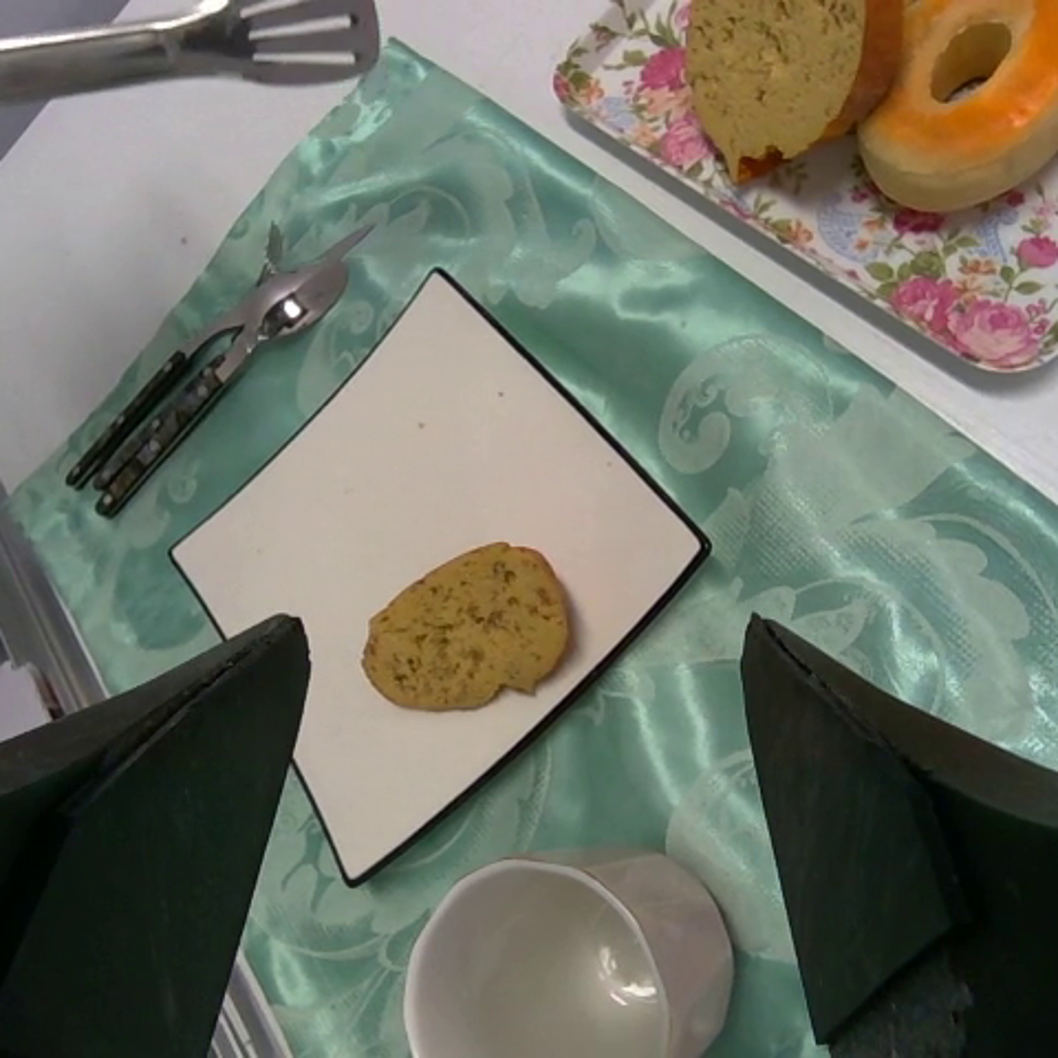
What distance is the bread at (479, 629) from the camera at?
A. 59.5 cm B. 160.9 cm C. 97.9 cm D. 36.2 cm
D
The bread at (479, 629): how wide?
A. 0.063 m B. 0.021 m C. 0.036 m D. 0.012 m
A
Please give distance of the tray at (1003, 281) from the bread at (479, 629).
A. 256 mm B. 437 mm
A
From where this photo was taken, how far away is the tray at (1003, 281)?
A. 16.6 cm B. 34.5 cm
B
